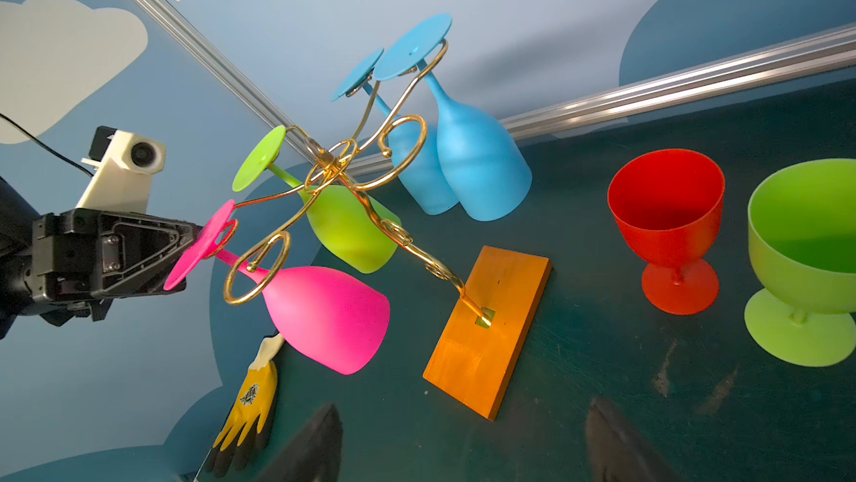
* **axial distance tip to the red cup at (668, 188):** 24 cm.
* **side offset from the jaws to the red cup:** Right: 20 cm.
